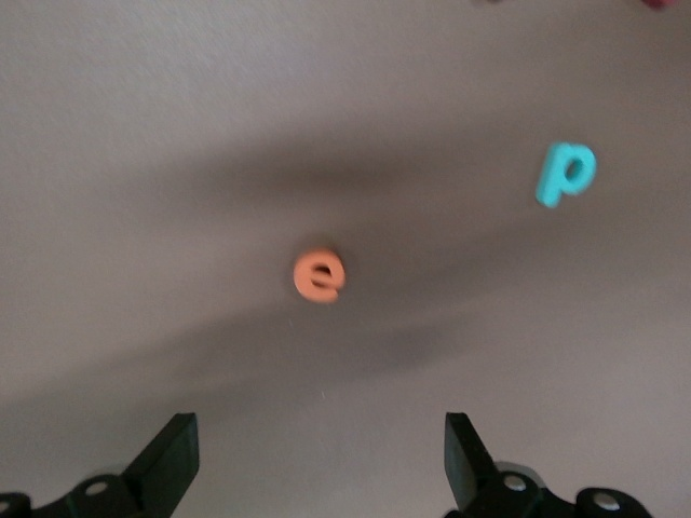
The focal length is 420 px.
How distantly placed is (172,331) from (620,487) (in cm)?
35.1

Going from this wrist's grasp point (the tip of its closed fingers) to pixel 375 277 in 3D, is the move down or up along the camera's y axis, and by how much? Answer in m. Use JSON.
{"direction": "up", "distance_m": 0.055}

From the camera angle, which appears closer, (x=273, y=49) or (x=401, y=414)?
(x=273, y=49)

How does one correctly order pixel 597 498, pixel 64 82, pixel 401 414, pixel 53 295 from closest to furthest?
1. pixel 597 498
2. pixel 64 82
3. pixel 53 295
4. pixel 401 414

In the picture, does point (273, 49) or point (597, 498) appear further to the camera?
point (273, 49)

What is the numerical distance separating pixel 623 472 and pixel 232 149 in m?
0.362

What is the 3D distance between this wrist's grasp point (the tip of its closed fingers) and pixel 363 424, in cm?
10.1

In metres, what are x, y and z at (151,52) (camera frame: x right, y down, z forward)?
(-0.080, -0.086, 0.168)

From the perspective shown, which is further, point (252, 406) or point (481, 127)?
point (252, 406)

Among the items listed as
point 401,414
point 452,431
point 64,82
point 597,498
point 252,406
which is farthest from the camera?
point 401,414

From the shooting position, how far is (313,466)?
26.2 cm

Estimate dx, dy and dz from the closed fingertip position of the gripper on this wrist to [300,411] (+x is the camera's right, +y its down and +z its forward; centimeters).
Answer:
(-1.8, 2.5, 8.1)

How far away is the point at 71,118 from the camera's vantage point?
172mm

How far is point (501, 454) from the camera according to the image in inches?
11.33

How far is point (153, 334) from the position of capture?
0.212 m

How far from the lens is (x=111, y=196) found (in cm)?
18.5

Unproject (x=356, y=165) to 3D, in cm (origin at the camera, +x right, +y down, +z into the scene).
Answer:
(0.4, -4.7, 19.9)

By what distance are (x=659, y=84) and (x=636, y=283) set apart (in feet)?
0.373

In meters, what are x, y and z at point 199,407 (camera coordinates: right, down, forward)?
(-0.083, 0.080, 0.232)

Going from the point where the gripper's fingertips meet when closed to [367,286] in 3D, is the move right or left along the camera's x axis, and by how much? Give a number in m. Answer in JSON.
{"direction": "right", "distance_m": 0.020}

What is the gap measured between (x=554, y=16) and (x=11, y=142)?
24.3 centimetres

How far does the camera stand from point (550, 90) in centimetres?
20.2

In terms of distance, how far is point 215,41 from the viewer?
17.1 centimetres

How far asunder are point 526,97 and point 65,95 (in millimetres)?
204

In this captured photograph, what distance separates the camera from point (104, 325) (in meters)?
0.206

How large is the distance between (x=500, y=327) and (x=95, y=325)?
220 millimetres

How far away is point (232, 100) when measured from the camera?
18.0 centimetres
